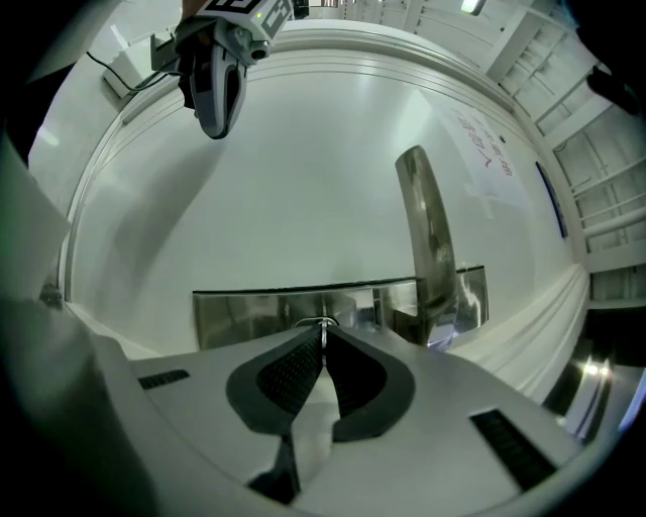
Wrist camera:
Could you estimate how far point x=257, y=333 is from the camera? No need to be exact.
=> 12 cm.
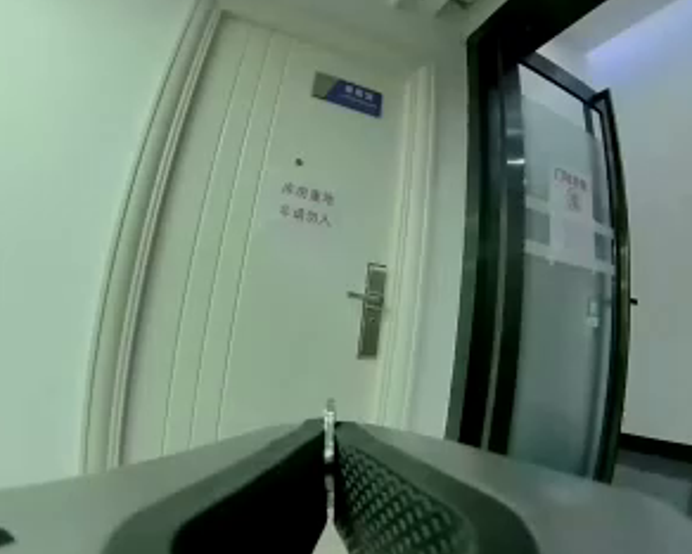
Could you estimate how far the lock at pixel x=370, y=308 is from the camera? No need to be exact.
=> 126 cm.
